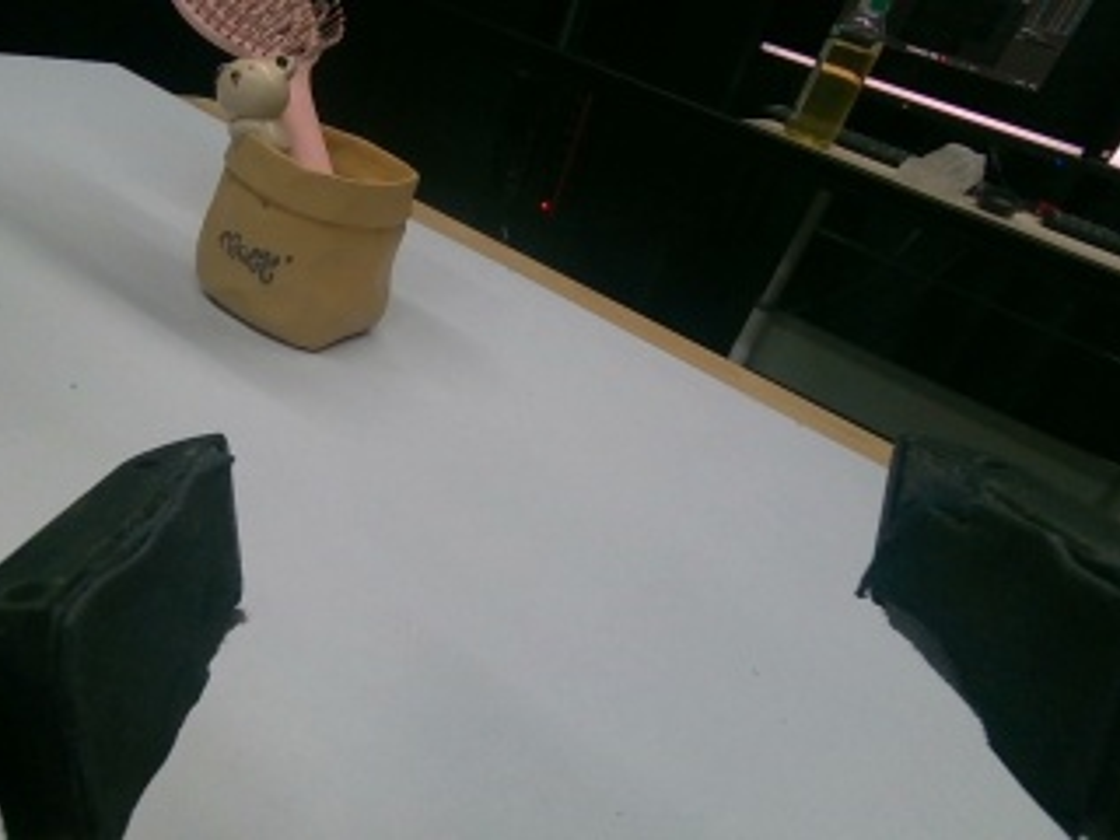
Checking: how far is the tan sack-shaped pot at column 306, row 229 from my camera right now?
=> 11.7 inches
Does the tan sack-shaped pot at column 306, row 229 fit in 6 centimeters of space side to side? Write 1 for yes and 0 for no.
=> 0
